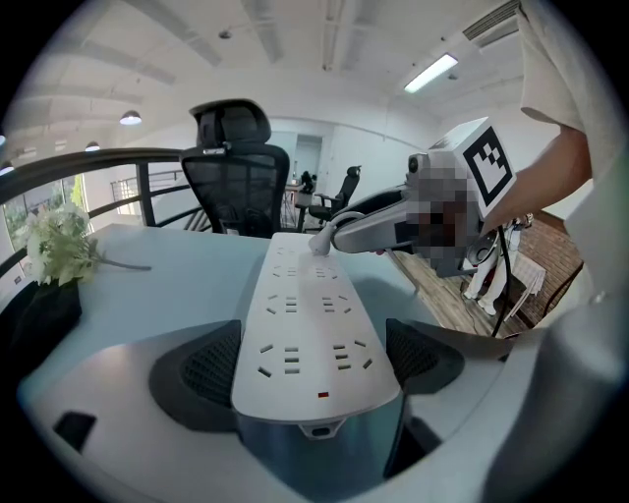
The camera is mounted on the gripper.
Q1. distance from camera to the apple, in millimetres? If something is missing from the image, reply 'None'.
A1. None

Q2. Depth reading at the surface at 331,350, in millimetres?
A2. 80 mm.

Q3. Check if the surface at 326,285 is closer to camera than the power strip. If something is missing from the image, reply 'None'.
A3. No.

